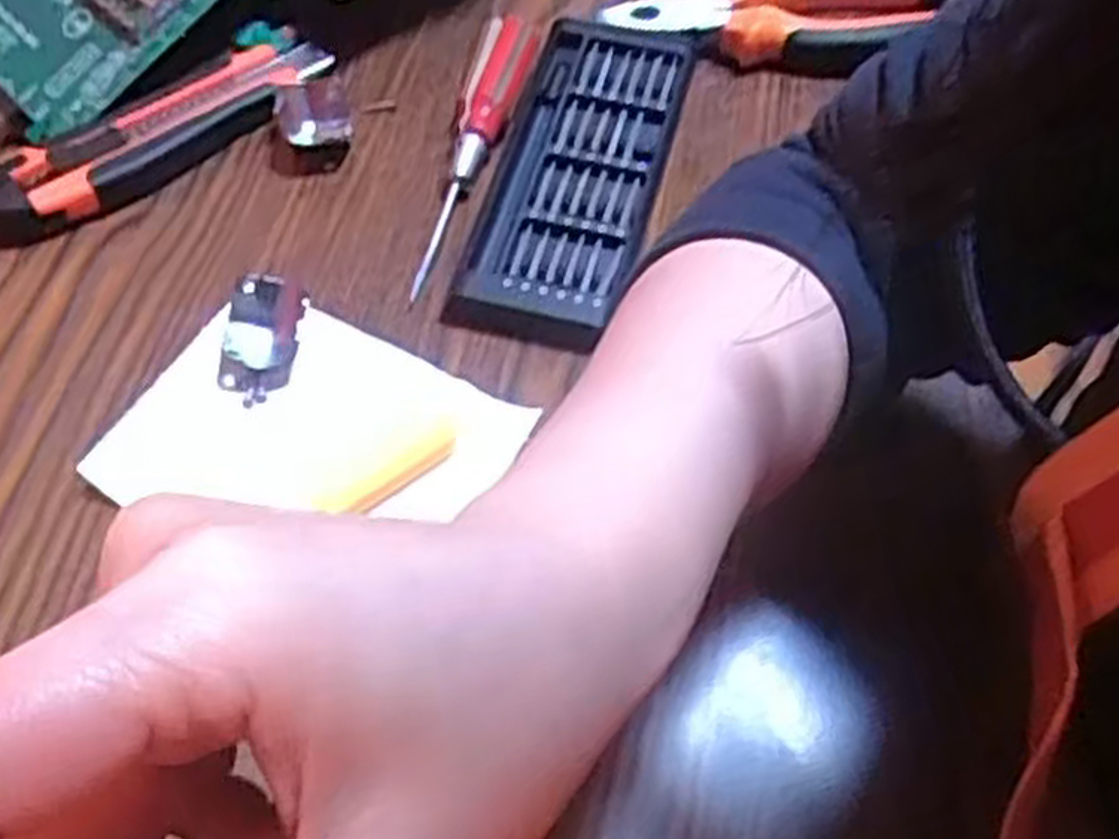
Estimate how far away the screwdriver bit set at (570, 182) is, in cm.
46.7
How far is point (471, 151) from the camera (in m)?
0.464
